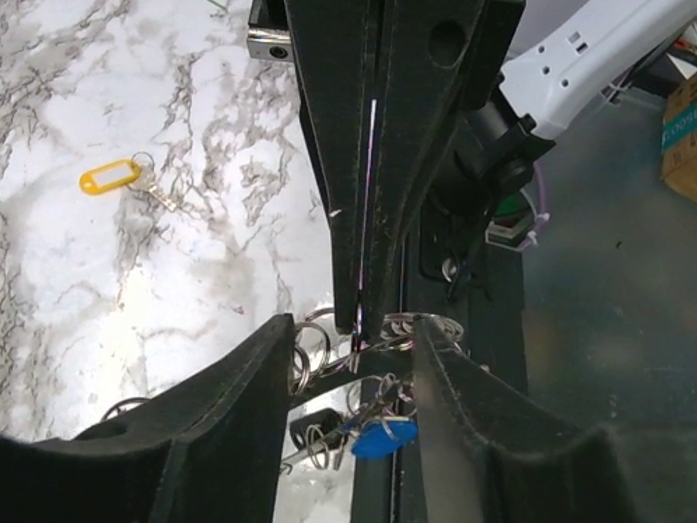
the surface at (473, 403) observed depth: 3.4 in
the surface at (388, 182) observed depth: 5.1 in
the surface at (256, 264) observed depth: 18.6 in
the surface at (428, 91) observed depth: 4.8 in
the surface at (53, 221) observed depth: 17.2 in
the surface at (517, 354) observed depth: 20.1 in
